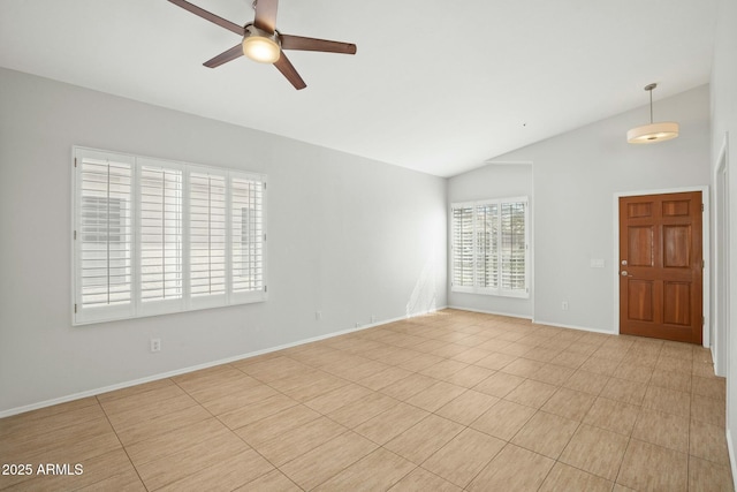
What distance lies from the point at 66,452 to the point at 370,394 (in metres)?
2.32

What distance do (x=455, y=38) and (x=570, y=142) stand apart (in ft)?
12.2

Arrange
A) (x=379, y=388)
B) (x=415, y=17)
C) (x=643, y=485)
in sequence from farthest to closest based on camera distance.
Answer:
(x=379, y=388) > (x=415, y=17) > (x=643, y=485)

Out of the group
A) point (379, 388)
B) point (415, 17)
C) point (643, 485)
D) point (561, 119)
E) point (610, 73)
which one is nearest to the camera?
point (643, 485)

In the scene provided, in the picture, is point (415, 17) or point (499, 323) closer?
point (415, 17)

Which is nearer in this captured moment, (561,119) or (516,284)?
(561,119)

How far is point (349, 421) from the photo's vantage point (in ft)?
9.33

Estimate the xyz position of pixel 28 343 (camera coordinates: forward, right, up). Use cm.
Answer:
(297, -292, -84)

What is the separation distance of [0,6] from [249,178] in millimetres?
2389

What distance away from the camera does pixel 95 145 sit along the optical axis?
3.31 metres

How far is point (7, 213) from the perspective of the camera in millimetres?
2893

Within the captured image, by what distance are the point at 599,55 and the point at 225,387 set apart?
5.22 m

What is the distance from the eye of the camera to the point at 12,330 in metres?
2.90

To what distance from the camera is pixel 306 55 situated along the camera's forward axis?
3.11 meters

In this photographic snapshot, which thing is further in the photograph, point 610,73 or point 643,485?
point 610,73

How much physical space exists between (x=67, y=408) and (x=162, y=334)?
932 millimetres

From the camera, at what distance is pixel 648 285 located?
5.13 metres

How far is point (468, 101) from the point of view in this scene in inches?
171

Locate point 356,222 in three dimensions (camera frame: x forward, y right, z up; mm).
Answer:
(5742, -200, 381)

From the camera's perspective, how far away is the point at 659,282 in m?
5.04

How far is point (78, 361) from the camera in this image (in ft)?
10.5

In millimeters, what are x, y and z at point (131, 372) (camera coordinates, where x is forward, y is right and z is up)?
(3502, -2389, -1279)

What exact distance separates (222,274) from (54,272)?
1.49 meters
